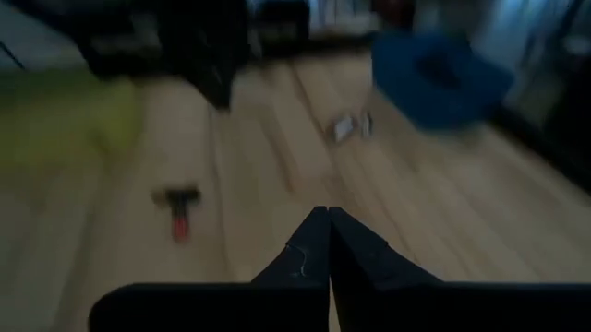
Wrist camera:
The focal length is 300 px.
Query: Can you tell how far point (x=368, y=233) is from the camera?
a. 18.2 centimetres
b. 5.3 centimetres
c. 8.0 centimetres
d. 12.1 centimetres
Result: c. 8.0 centimetres
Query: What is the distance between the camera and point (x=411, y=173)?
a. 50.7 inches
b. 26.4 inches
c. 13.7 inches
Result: c. 13.7 inches
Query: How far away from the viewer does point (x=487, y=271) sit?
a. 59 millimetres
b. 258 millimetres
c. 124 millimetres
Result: b. 258 millimetres
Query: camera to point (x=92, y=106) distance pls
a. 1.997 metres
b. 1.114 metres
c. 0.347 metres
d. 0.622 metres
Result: c. 0.347 metres
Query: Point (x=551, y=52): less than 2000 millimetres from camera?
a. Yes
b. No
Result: b. No
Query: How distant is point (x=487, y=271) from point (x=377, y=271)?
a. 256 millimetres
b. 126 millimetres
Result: a. 256 millimetres
